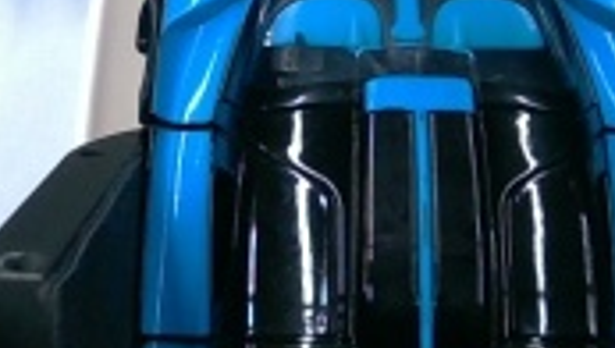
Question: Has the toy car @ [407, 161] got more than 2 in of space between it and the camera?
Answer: Yes

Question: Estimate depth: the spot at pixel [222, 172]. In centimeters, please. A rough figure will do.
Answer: 9

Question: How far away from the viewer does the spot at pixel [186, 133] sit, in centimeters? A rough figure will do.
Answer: 9

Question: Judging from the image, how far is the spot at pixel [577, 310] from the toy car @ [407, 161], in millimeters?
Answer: 24

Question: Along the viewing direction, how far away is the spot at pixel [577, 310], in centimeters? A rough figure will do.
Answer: 8

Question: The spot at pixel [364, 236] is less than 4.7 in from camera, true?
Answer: Yes

